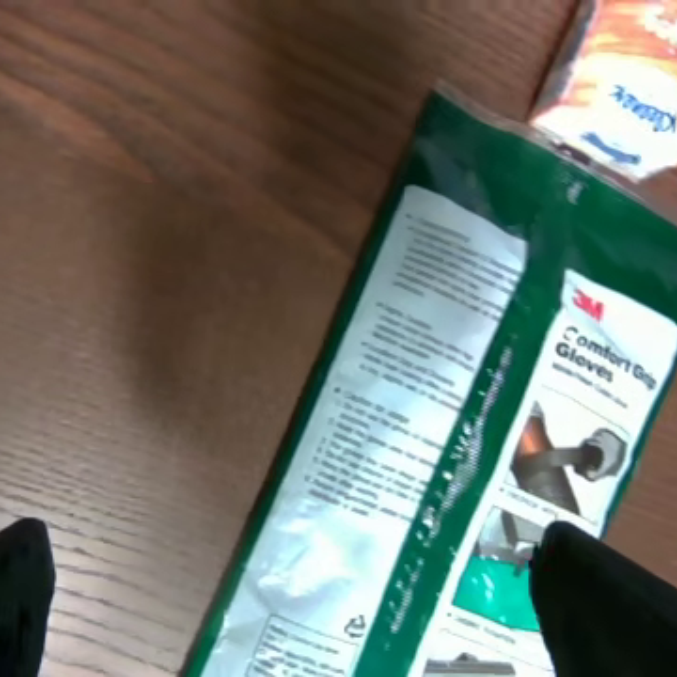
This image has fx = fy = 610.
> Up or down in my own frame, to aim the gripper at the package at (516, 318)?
down
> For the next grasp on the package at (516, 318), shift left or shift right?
right
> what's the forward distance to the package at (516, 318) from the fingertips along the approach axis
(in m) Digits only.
0.138
